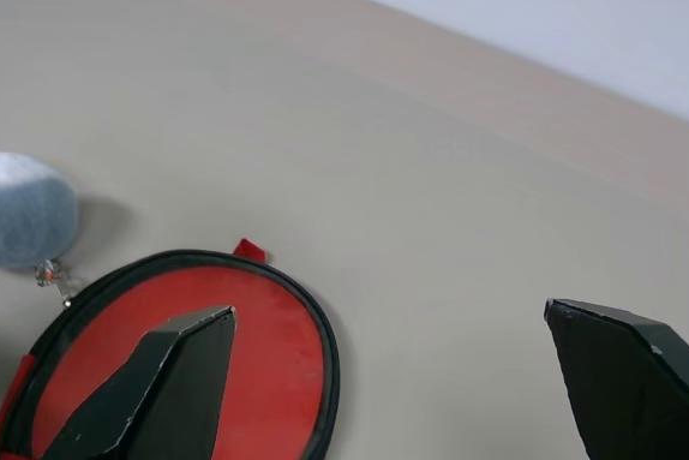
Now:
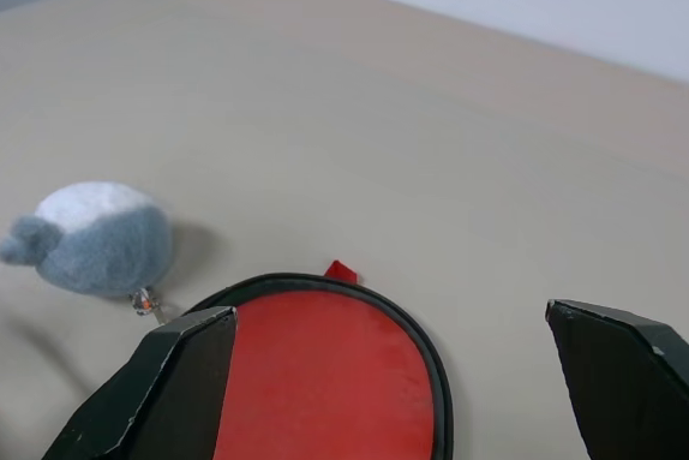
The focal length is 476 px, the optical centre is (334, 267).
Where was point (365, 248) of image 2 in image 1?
[274, 227]
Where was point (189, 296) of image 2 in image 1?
[96, 269]
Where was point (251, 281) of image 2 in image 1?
[158, 256]
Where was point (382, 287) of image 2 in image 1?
[286, 265]
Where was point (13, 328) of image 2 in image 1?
out of view
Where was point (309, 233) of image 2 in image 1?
[220, 211]
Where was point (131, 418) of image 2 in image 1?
on the gripper
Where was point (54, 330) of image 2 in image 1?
out of view
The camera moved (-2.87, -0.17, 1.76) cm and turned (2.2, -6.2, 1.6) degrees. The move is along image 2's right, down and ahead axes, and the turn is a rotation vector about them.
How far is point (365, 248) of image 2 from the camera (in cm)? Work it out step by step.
In image 1: (274, 227)
Lens distortion: small
Corrected for the turn = (274, 227) rotated by (-2.2, 6.2, -1.6) degrees = (325, 247)
Disparity in x = 325 − 365 = -40 px
Pixels from centre = 325 − 334 = -9 px
Depth = (focal length × move right − pixels from centre × move ahead) / disparity = (476 × (-2.87) − (-9) × 1.76) / (-40) = (-1366.12 − (-15.84)) / (-40) = -1350.28 / (-40) = 33.8 cm
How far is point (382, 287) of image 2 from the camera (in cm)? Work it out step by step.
In image 1: (286, 265)
Lens distortion: small
Corrected for the turn = (286, 265) rotated by (-2.2, 6.2, -1.6) degrees = (338, 284)
Disparity in x = 338 − 382 = -44 px
Pixels from centre = 338 − 334 = 4 px
Depth = (focal length × move right − pixels from centre × move ahead) / disparity = (476 × (-2.87) − 4 × 1.76) / (-44) = (-1366.12 − 7.04) / (-44) = -1373.16 / (-44) = 31.2 cm
